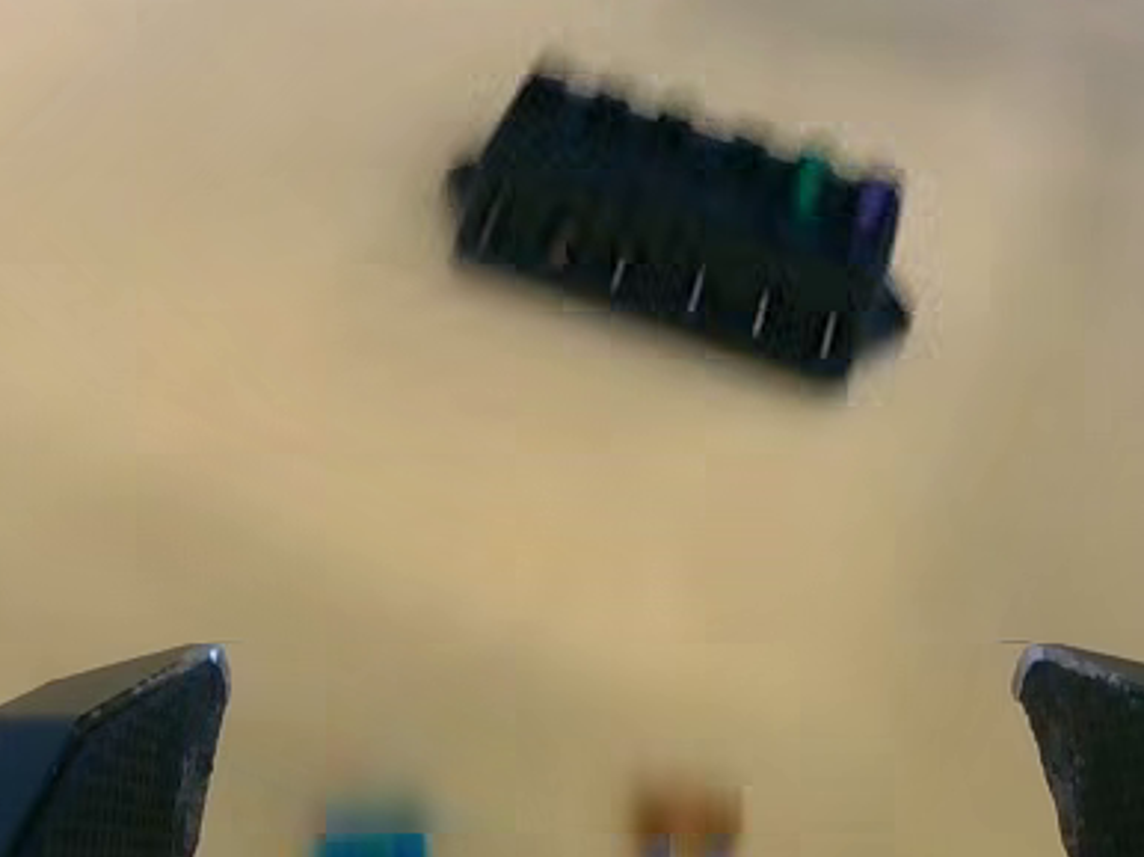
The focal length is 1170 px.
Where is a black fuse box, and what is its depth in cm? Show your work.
Pixel: (748, 247)
Opposite edges: (469, 162), (889, 288)
Apparent span = √((889 − 469)² + (288 − 162)²) = 438 px
Physical span ≈ 9.3 cm
Depth = focal length × physical span ÷ apparent span = 1170 × 9.3 ÷ 438 = 24.8 cm
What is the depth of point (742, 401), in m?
0.26
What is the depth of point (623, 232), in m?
0.25
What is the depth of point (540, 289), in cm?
26.3
